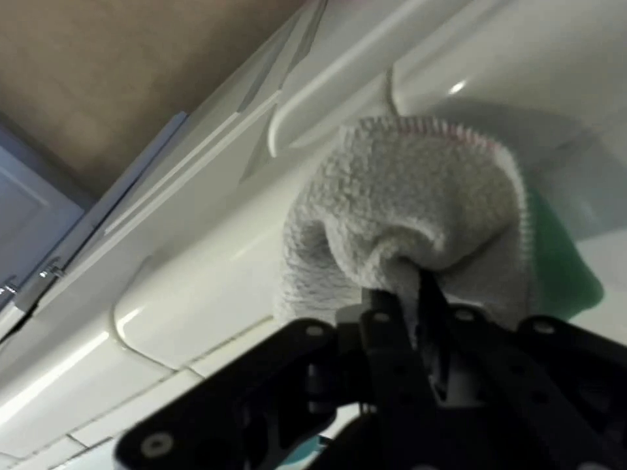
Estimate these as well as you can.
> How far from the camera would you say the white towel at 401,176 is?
approx. 0.138 meters
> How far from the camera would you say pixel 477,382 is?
approx. 0.102 meters
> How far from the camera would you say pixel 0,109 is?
approx. 1.225 meters
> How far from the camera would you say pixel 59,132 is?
approx. 1.251 meters
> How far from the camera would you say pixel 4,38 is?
approx. 1.112 meters
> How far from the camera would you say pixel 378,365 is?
approx. 0.099 meters
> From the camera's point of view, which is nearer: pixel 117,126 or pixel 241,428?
pixel 241,428
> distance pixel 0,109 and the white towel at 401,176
approx. 1.398 meters
